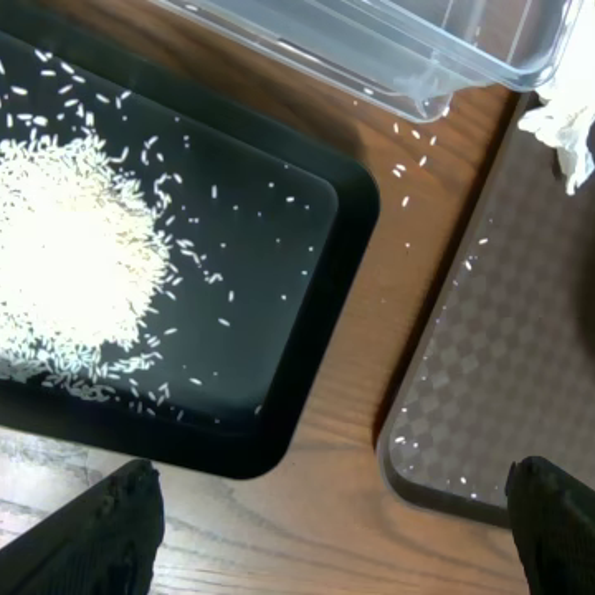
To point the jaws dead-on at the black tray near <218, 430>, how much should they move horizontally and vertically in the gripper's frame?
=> It's 6.7 cm to the left and 14.2 cm down.
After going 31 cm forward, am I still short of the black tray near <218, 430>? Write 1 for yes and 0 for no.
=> 0
